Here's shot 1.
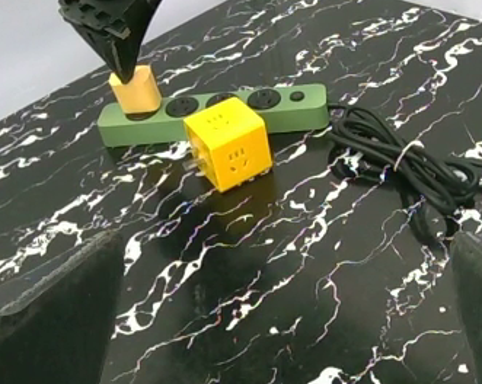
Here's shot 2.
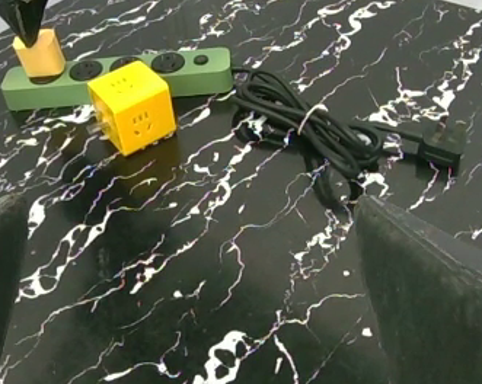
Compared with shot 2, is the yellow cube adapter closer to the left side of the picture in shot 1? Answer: no
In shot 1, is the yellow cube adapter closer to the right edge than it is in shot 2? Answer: yes
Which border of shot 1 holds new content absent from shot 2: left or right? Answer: left
